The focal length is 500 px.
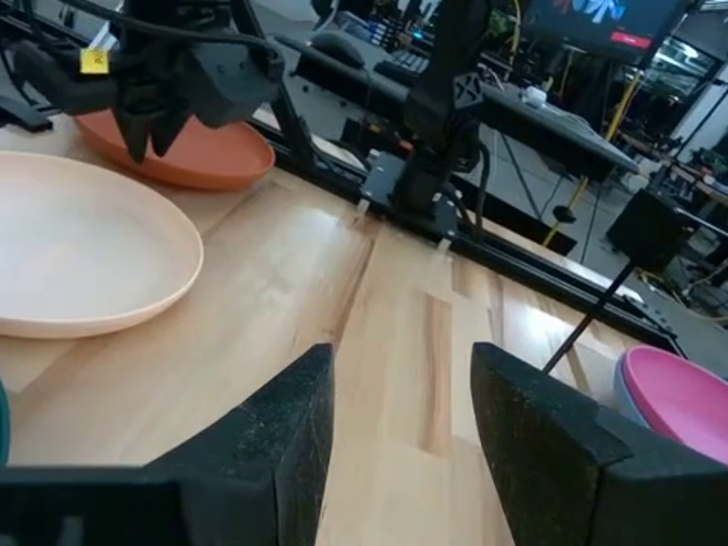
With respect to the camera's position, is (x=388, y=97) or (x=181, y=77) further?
(x=388, y=97)

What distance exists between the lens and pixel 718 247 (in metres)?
3.693

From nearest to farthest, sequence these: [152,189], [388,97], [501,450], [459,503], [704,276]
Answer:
1. [501,450]
2. [459,503]
3. [152,189]
4. [388,97]
5. [704,276]

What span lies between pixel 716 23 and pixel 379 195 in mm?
5132

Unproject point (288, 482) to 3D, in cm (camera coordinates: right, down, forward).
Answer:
(-1.0, 2.8, 6.6)

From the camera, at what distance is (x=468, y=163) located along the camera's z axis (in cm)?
56.5

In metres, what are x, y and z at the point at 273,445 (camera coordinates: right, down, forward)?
(-0.012, 0.022, 0.063)

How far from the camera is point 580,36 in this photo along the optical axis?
1002mm

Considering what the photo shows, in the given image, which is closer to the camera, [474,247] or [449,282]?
[449,282]

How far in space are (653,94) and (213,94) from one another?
5.147 metres

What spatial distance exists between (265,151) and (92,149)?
172mm

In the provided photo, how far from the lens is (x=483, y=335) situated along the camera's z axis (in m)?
0.467

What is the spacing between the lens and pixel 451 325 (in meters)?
0.456

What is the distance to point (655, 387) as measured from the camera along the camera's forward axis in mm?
362

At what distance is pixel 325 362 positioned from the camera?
0.311ft

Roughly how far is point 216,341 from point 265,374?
3.9cm

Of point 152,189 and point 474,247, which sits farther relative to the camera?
point 474,247

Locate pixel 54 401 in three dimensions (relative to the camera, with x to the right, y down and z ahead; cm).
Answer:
(-15.0, 6.2, 23.7)

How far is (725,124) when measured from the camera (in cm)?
421.5

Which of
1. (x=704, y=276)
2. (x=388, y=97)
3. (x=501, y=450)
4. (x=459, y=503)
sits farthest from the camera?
(x=704, y=276)

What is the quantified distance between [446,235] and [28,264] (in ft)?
1.350

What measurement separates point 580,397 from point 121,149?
0.439 m

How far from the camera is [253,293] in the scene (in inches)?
14.66
